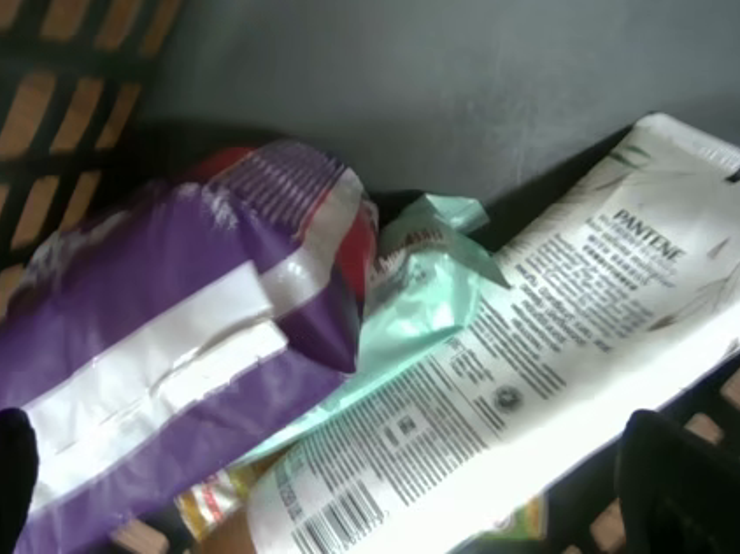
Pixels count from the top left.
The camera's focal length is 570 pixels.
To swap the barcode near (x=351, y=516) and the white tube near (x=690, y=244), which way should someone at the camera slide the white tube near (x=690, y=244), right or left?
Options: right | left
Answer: left
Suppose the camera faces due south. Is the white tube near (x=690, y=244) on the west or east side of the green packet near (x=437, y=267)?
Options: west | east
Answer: west
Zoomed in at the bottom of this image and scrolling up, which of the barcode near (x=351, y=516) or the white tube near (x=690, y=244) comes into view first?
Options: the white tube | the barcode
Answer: the barcode
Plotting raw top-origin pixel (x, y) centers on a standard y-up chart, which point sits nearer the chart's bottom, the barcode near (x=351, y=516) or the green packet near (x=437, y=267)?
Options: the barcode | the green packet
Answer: the green packet
